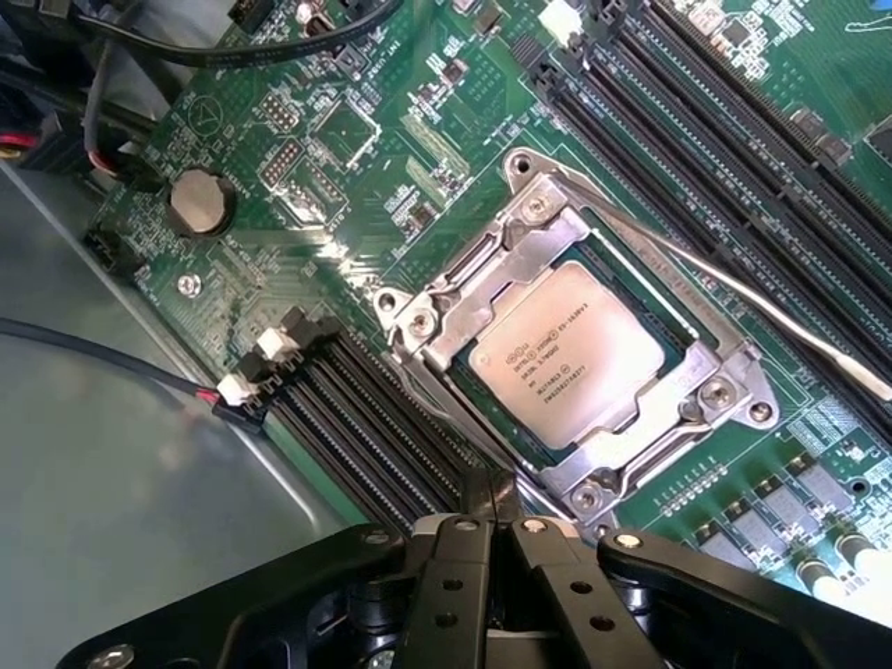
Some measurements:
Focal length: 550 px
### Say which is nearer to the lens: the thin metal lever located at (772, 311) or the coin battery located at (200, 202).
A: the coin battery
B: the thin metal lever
B

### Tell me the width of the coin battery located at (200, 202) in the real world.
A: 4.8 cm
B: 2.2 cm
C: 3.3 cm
B

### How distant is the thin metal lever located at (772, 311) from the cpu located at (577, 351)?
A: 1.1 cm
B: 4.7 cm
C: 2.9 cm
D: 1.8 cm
B

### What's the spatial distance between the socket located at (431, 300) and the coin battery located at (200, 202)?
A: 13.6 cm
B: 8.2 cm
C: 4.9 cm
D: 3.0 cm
B

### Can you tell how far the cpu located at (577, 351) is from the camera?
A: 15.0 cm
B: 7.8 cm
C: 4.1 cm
A

